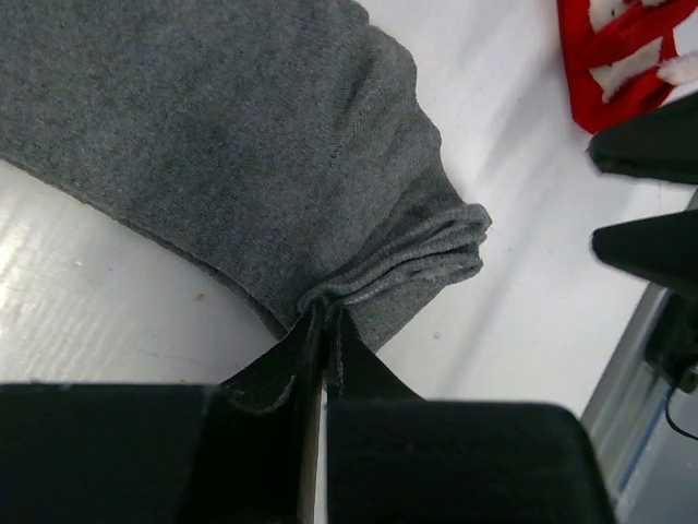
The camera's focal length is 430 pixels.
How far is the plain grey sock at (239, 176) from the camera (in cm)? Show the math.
True size: about 13.0 cm
Endpoints: (35, 176), (446, 176)
Apparent size = 446 - 35 = 411 px
Distance = focal length * true size / apparent size = 430 * 13.0 / 411 = 13.6 cm
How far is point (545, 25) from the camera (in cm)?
18.3
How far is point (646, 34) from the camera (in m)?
0.192
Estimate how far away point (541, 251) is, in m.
0.209
